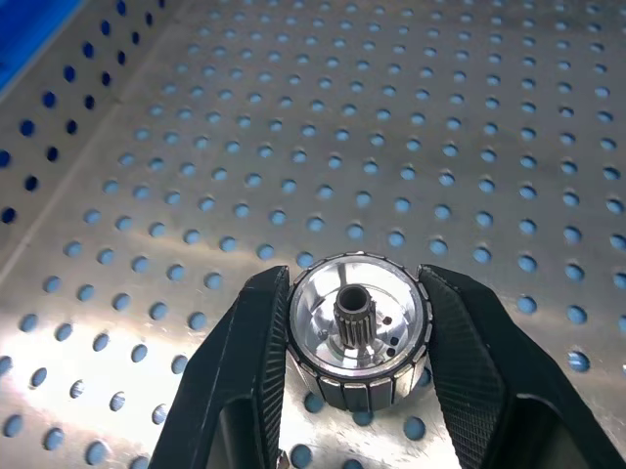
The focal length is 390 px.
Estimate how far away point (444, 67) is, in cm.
19.3
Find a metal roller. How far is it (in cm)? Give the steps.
Pixel: (356, 342)
Opposite edges: (289, 331), (428, 331)
Size in the image = 428 − 289 = 139 px
True size ≈ 3.1 cm
Depth = focal length × true size / size in the image = 390 × 3.1 / 139 = 8.7 cm
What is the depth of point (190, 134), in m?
0.183
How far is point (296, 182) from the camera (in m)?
0.166
